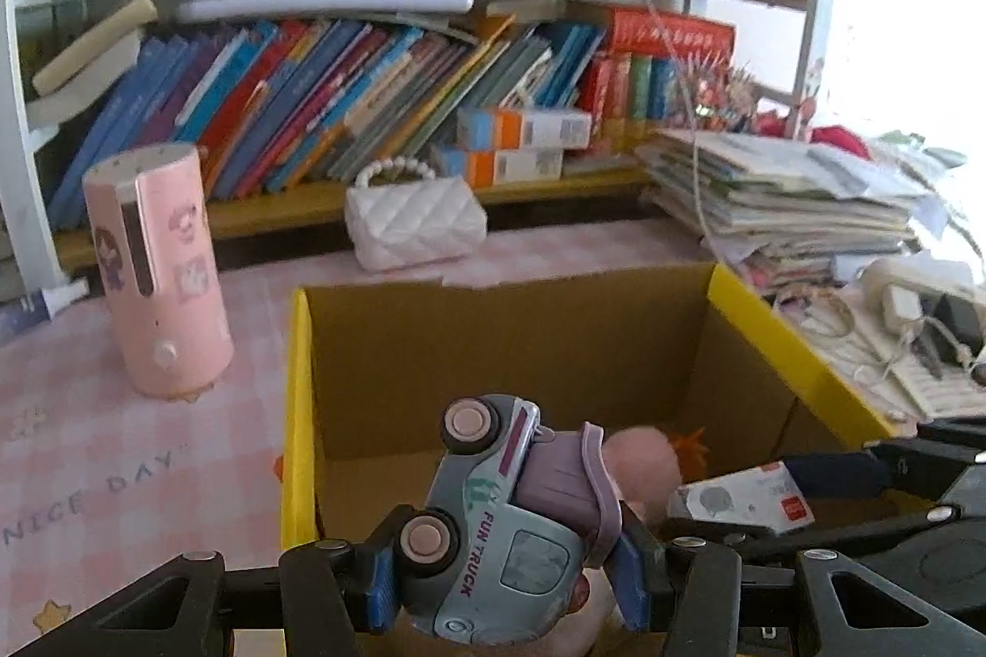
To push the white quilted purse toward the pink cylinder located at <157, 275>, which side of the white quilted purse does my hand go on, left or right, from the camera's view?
right
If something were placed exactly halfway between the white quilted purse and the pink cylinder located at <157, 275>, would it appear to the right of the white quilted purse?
no
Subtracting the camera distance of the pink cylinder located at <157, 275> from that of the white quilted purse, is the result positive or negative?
positive
